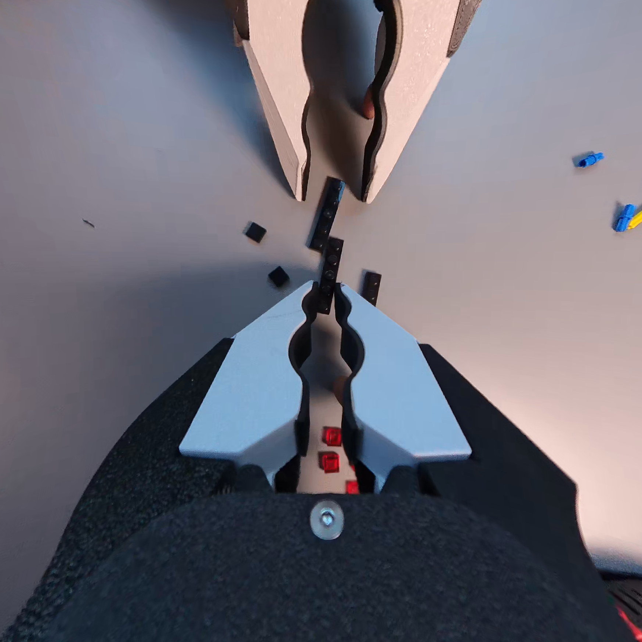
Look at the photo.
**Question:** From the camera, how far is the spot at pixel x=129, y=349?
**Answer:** 6 inches

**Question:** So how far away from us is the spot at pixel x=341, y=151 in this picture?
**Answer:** 6 inches

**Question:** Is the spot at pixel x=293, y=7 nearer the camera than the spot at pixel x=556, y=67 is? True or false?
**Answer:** true

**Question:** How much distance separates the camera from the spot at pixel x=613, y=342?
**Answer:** 7 inches

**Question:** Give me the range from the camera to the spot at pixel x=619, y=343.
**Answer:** 7 inches

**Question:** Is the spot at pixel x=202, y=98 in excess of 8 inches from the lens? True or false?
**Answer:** false

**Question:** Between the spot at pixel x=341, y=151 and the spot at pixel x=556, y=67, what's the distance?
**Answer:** 6 inches

